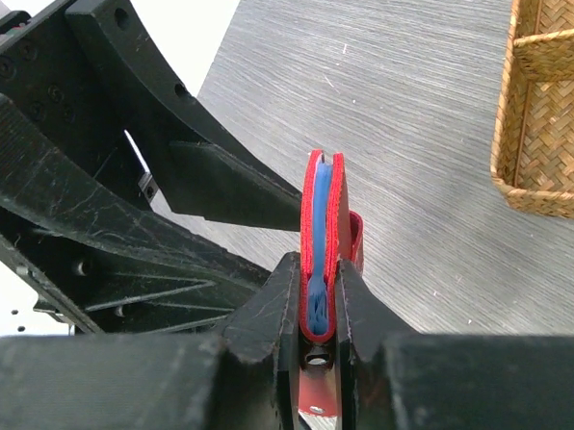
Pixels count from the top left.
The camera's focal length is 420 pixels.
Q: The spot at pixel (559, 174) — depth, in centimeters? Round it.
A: 28
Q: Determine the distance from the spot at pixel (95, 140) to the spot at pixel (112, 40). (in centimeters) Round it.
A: 4
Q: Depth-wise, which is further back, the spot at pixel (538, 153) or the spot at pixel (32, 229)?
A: spot at pixel (538, 153)
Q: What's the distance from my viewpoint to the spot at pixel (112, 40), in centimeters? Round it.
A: 15
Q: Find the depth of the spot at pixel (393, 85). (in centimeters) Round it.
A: 39
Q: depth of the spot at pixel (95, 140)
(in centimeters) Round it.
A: 16
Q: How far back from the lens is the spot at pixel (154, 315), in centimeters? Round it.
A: 17
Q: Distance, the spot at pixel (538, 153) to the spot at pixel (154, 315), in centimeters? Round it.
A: 28
